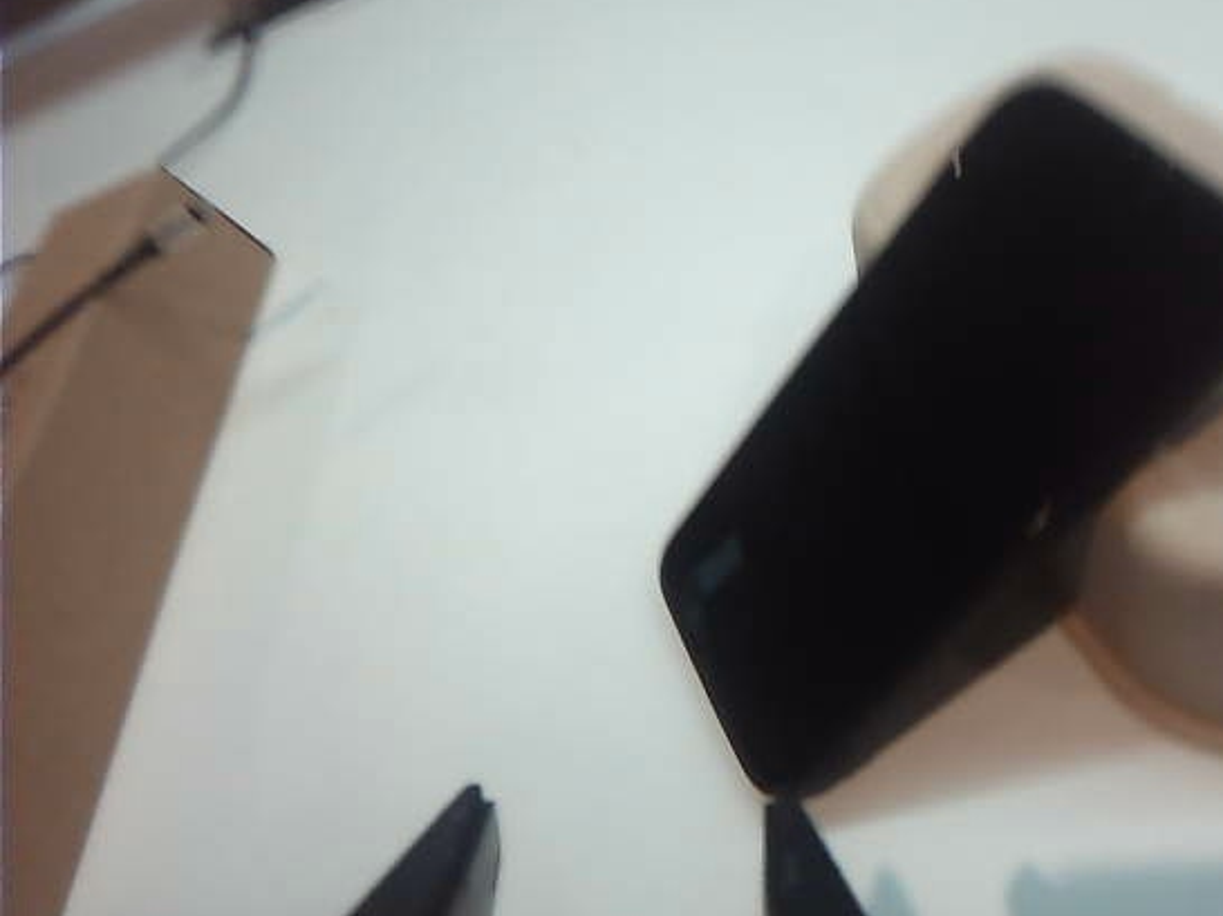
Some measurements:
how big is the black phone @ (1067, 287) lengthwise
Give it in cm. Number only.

16.0

